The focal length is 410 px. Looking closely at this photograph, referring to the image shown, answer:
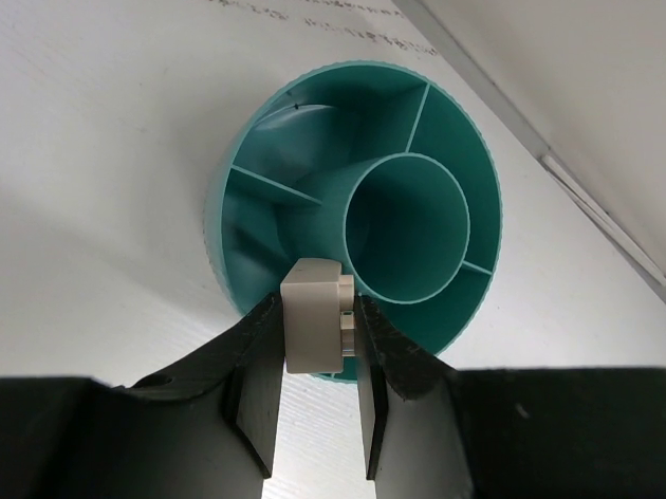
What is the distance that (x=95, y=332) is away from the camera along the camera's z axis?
23.2 centimetres

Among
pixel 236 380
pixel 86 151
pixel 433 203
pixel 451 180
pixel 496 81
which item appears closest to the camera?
pixel 236 380

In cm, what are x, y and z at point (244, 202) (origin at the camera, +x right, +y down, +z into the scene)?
(-5.0, -2.7, 23.7)

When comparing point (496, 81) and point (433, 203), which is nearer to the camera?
point (433, 203)

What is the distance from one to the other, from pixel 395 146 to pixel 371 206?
54 mm

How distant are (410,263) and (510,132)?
195mm

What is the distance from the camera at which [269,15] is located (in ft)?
0.845

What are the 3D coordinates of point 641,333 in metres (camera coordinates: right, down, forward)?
(0.326, 0.089, 0.429)

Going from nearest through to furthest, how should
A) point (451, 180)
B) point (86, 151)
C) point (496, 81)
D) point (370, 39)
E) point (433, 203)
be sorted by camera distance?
point (451, 180), point (433, 203), point (86, 151), point (370, 39), point (496, 81)

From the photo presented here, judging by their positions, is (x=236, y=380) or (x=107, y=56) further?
(x=107, y=56)

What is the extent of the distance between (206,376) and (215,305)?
0.189m

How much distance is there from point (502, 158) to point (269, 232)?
8.27 inches

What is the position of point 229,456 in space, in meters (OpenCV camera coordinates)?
(-0.018, 0.035, 0.069)

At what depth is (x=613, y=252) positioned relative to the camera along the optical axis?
1.318 ft

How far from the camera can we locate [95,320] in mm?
232

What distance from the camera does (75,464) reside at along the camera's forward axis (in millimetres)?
34

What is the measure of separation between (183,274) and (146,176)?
0.199ft

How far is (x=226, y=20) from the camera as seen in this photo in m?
0.248

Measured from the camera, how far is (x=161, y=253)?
0.797 feet

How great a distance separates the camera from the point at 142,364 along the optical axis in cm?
24.3

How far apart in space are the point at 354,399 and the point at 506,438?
0.937ft

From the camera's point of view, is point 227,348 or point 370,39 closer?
point 227,348

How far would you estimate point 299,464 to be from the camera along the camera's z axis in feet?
0.943
